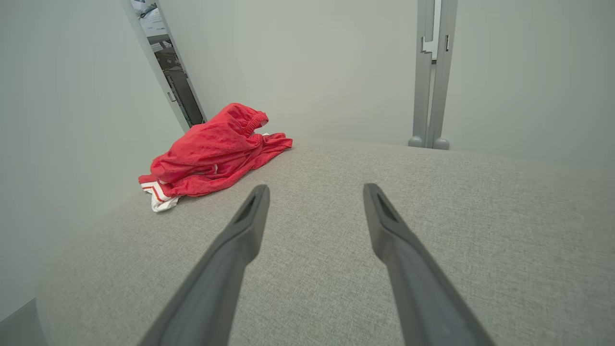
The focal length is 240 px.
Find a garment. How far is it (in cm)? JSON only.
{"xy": [221, 149], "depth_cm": 37.8}
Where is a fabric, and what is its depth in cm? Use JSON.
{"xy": [509, 219], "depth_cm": 23.5}
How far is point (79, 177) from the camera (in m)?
0.693
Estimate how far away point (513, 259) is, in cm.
19.9
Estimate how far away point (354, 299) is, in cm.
19.9
